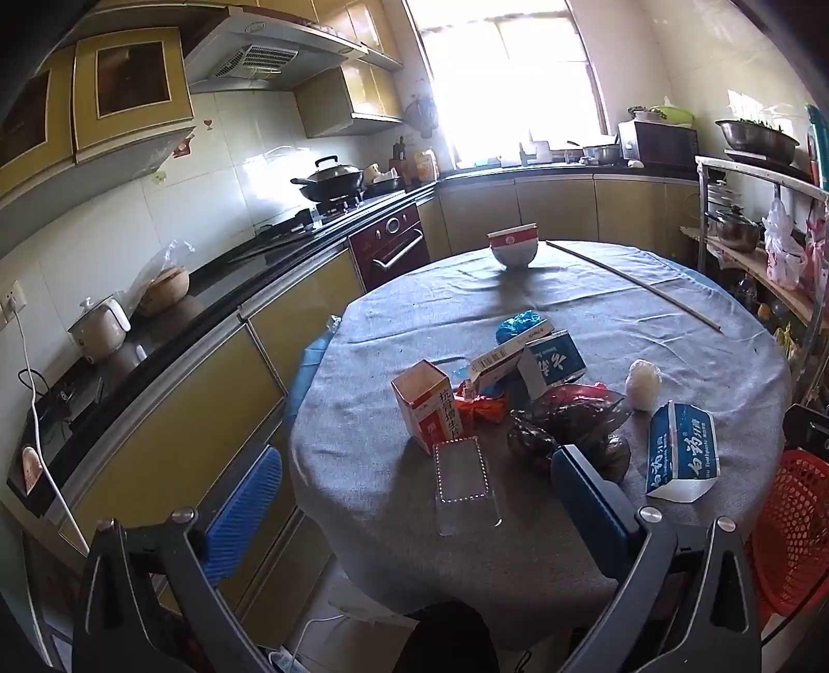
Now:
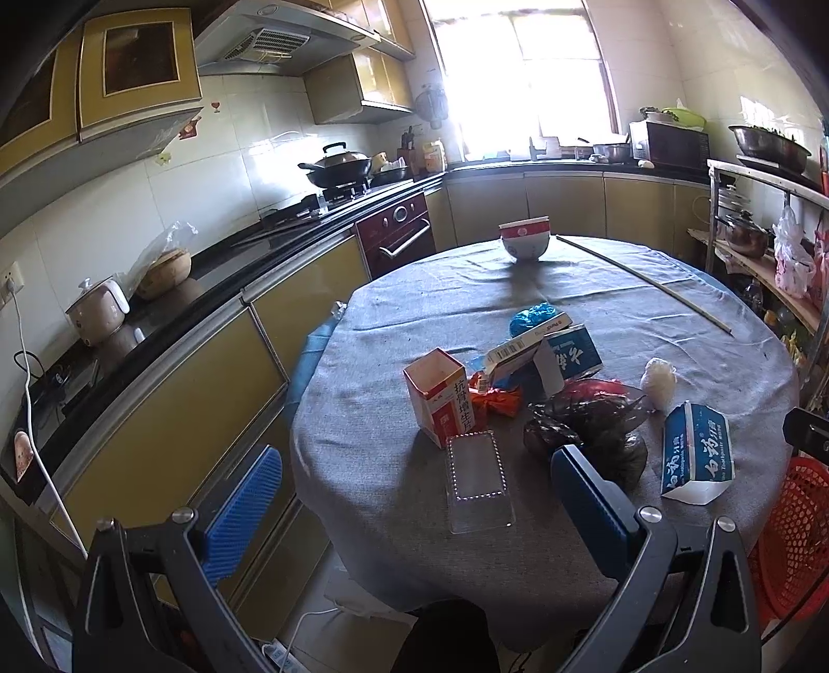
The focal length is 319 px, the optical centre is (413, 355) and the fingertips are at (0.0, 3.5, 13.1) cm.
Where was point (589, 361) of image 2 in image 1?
[572, 365]
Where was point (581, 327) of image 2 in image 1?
[563, 334]
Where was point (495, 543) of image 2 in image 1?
[480, 544]
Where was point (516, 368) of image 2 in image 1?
[501, 375]
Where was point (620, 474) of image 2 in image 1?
[607, 475]
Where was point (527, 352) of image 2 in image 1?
[510, 360]
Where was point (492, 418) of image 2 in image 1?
[480, 424]
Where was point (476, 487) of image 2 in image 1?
[462, 490]
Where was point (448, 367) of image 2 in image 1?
[434, 377]
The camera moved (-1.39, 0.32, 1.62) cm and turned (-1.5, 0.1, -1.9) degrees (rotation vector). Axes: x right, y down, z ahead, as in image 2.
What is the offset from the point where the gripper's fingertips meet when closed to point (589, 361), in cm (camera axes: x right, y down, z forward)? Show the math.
In image 1: (572, 365)
Lens distortion: too large to triangulate
Estimated depth ≈ 30.4 cm
Right of the camera ≈ 18.7 cm
Down from the camera ≈ 0.6 cm
Offset = (right, down, depth) - fingertips = (18.7, 0.6, 30.4) - (0.0, 3.5, 13.1) = (18.7, -2.9, 17.3) cm
Between the fingers? no
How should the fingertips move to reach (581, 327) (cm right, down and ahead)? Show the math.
In image 1: (563, 334)
Lens distortion: too large to triangulate
Estimated depth ≈ 31.5 cm
Right of the camera ≈ 18.4 cm
Down from the camera ≈ -3.1 cm
Offset = (right, down, depth) - fingertips = (18.4, -3.1, 31.5) - (0.0, 3.5, 13.1) = (18.4, -6.6, 18.4) cm
Between the fingers? no
